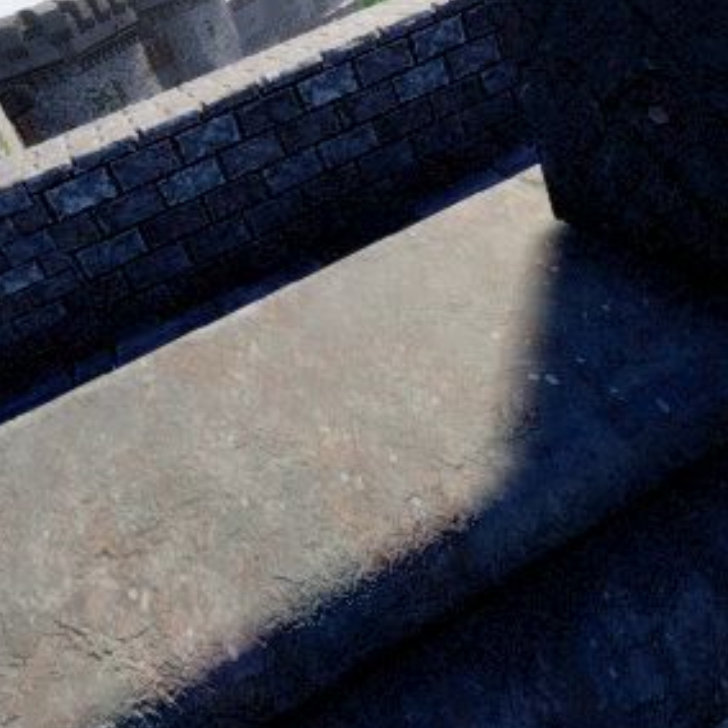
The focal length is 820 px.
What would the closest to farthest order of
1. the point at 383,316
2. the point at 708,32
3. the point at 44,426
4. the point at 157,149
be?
1. the point at 708,32
2. the point at 383,316
3. the point at 44,426
4. the point at 157,149

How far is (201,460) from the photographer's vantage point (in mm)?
1419

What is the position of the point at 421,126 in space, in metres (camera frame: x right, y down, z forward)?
(0.37, -1.50, 5.04)

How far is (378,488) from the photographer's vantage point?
3.91ft

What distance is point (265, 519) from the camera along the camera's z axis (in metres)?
1.23

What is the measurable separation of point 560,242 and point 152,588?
0.99 m

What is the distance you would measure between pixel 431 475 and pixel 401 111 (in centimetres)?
416

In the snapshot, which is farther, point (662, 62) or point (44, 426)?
point (44, 426)

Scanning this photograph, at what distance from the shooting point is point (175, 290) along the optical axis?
4.93 m

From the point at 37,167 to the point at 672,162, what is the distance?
13.3ft

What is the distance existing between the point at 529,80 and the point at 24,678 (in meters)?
1.29

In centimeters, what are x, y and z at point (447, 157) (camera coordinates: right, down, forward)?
(55, -134, 518)

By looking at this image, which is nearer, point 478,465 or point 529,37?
point 478,465

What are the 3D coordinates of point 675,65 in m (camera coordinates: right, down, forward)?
(0.45, -0.43, 1.12)

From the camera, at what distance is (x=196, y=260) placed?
16.1 feet

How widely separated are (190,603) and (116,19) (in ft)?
197

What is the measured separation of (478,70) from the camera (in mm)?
5016

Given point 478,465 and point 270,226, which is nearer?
point 478,465

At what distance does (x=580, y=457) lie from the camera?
3.71 feet

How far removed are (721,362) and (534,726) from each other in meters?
0.59

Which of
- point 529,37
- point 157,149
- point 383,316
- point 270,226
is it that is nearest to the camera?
point 529,37

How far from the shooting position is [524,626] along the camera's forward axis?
1226mm

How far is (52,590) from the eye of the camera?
127 cm
